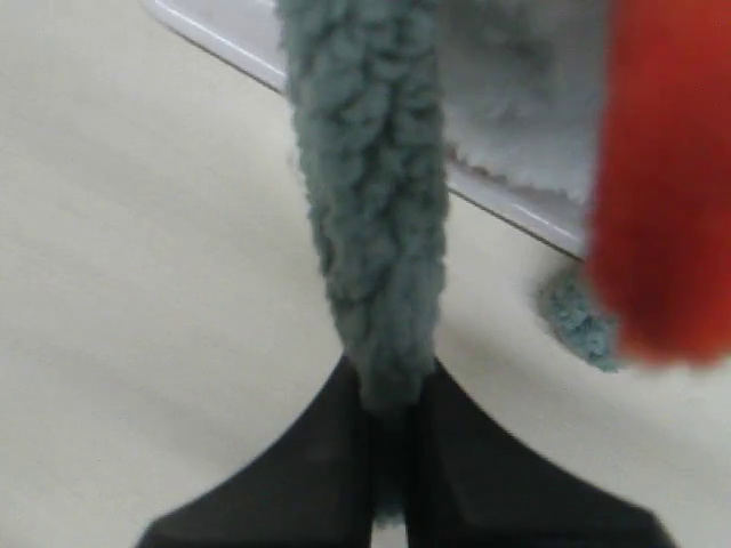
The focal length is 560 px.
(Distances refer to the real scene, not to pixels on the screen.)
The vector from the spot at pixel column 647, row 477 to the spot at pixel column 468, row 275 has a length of 9.2 cm.
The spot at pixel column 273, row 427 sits 20.0 cm from the camera.
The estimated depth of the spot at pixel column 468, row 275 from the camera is 19.0 cm.
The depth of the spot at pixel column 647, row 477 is 19.3 cm.
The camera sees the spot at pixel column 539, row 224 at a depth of 18.6 cm.
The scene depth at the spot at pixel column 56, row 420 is 20.5 cm.
